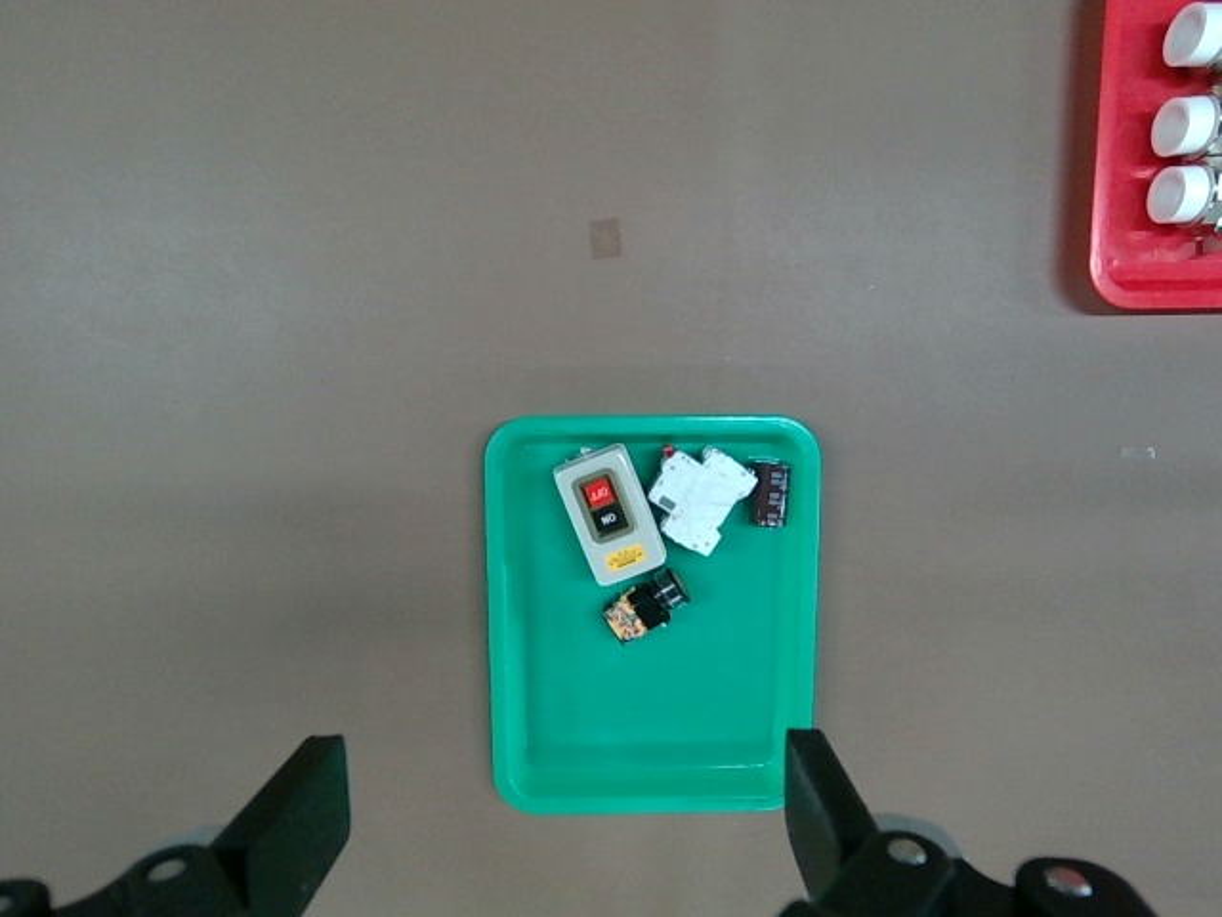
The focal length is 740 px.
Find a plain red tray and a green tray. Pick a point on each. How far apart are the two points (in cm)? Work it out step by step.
Plain red tray: at (1148, 266), depth ≈ 59.1 cm
Green tray: at (669, 721), depth ≈ 63.4 cm
Gap in the image plane ≈ 54.0 cm
Depth gap = 63.4 - 59.1 = 4.3 cm
Total distance = √(gap in the image plane² + depth gap²) = √(54.0² + 4.3²) = 54.2 cm
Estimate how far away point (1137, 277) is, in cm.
59.1
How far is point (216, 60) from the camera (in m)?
0.558
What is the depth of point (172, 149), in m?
0.566
